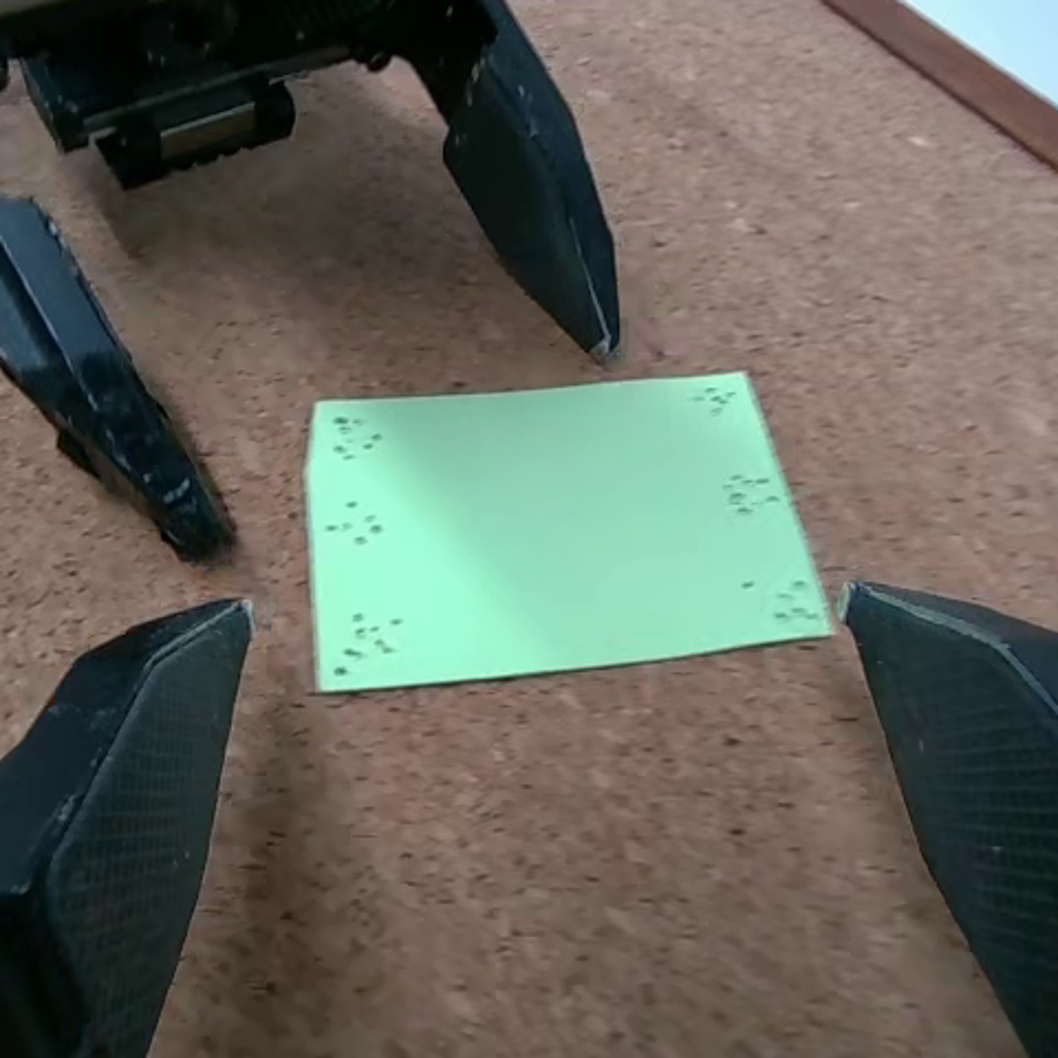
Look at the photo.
the note camera range ... 13.2 centimeters
